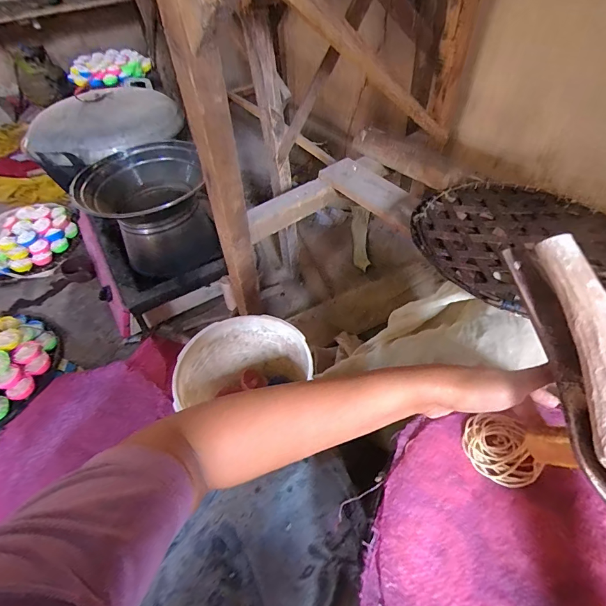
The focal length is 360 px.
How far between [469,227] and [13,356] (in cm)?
102.4

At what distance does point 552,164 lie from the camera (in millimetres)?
880

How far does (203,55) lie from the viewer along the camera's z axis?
44.6 centimetres

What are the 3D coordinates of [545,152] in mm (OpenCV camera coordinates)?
(594, -368, 880)

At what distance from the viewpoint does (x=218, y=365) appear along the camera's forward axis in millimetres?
714

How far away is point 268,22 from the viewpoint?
0.616m

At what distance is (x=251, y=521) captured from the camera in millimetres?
386

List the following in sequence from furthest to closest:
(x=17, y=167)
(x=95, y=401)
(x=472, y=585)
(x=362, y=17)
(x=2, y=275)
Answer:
(x=17, y=167) > (x=2, y=275) > (x=95, y=401) > (x=362, y=17) > (x=472, y=585)

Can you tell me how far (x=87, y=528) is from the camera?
204 millimetres

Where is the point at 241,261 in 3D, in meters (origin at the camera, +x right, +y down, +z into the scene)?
(-0.125, -0.084, 0.730)

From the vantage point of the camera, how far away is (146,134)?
104.0cm

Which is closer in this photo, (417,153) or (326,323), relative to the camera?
(417,153)

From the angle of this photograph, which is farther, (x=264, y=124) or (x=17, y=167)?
(x=17, y=167)

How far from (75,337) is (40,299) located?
9.39 inches

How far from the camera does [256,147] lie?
1.708m

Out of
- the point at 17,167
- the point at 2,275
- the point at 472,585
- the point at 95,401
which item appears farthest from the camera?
the point at 17,167

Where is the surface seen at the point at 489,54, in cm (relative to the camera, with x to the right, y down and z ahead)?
(44.9, -59.6, 86.3)

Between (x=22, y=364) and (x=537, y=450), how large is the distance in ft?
3.397

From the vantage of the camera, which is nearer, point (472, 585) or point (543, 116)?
point (472, 585)

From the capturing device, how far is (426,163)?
0.767 metres

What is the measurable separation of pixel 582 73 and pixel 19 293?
60.92 inches

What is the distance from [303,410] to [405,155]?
27.09 inches

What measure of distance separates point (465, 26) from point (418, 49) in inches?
6.37
